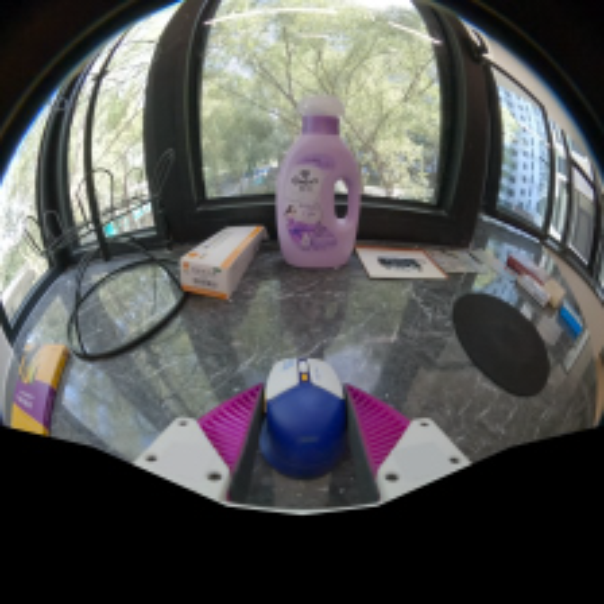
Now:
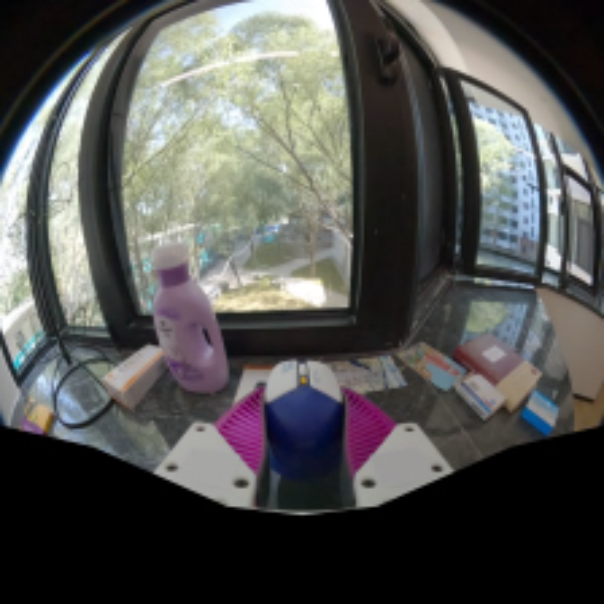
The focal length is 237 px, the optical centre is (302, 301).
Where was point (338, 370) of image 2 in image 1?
[436, 256]
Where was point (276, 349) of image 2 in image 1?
[378, 233]
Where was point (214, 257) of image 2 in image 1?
hidden
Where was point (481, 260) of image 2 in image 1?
[499, 206]
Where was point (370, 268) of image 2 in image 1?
[462, 173]
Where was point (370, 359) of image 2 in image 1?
[454, 252]
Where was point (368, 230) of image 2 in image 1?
[464, 144]
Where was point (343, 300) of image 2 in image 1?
[430, 198]
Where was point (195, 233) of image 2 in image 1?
hidden
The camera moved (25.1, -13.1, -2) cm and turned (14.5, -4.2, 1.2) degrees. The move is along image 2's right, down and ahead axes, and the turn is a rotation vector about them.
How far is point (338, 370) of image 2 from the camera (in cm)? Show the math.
Same point in image 1: (436, 256)
Lens distortion: too large to triangulate
Depth by eye: about 44.8 cm
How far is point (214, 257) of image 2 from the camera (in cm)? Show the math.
Same point in image 1: hidden, so can't triangulate
Depth by eye: about 47.9 cm
